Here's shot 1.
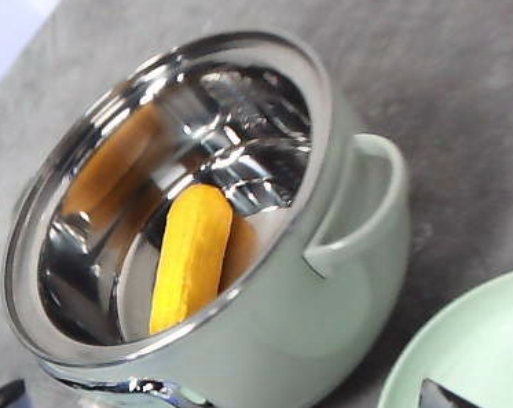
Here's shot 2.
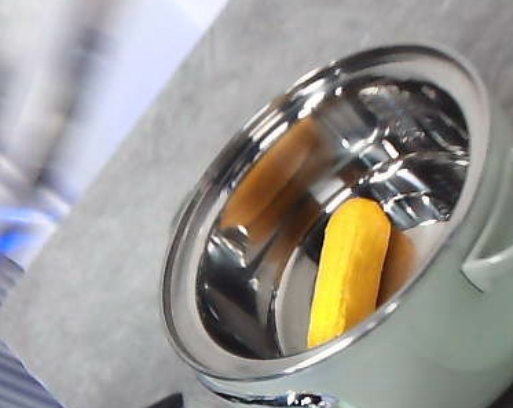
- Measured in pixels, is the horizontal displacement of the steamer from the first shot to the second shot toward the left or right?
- Right
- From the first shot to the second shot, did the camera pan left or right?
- Left
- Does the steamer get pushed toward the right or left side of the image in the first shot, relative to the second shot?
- Left
